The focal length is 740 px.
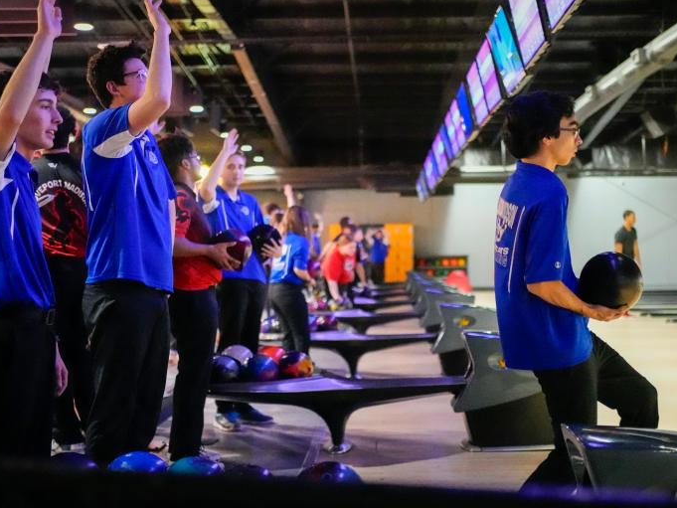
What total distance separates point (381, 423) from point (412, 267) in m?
17.1

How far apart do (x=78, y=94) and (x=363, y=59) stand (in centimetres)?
486

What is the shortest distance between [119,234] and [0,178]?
1.53 feet

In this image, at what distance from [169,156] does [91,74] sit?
791 mm

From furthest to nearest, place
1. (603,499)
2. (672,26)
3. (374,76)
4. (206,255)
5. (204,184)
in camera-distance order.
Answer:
(374,76) > (672,26) > (204,184) > (206,255) > (603,499)

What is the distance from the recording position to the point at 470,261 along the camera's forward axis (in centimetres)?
2172

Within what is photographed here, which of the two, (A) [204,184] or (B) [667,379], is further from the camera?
(B) [667,379]

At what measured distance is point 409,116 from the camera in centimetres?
1576

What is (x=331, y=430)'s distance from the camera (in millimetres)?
3802

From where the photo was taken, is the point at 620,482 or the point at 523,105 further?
the point at 523,105

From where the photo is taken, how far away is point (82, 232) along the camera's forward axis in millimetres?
3409

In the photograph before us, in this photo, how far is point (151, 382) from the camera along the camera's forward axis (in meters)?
2.70

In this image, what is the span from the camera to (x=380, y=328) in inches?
442

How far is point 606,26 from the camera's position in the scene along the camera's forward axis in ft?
31.2

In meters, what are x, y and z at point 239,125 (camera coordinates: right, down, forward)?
(-2.26, -2.91, 16.79)

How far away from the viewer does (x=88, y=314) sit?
257cm

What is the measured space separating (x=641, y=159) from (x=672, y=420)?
1646cm

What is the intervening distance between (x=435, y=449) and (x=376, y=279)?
55.4 ft

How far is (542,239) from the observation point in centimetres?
214

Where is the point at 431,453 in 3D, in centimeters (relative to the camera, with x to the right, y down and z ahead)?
(48, 102, 374)

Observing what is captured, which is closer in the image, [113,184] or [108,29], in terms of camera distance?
[113,184]

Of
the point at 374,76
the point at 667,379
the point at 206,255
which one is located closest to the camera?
the point at 206,255

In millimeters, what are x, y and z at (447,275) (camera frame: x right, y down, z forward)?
(2916, 586, 19658)
